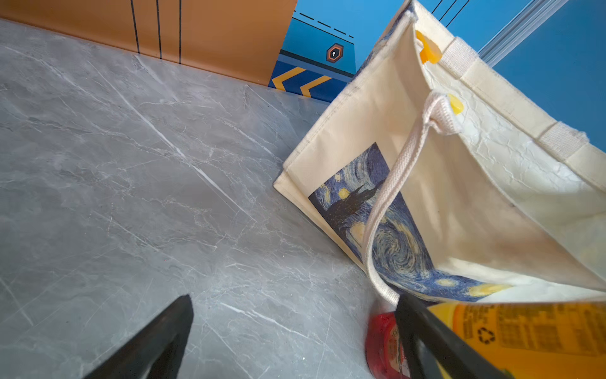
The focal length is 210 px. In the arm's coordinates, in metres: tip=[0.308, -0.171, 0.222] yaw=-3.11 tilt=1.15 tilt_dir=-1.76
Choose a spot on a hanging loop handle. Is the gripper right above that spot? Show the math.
Hanging loop handle: at (393, 196)
Spot straight below the gripper: (219, 334)
Gap right in the image: about 0.100 m
Gap up in the image: about 0.088 m
Image right, in the arm's axes = (cos(yaw), sin(yaw)) = (cos(-3.11), sin(-3.11)) = (-1.000, -0.032)
Image up, in the arm's axes = (-sin(yaw), cos(yaw)) = (0.032, -1.000)
Move = gap right * image right + gap up * image up = 0.100 * (-1.000, -0.032) + 0.088 * (0.032, -1.000) = (-0.097, -0.091) m
New position = tip + move = (0.308, -0.171) + (-0.097, -0.091) = (0.211, -0.262) m
Length of the move = sqrt((-0.097)^2 + (-0.091)^2) = 0.133 m
Lined up (within 0.02 m)? 0.133 >= 0.02, so no
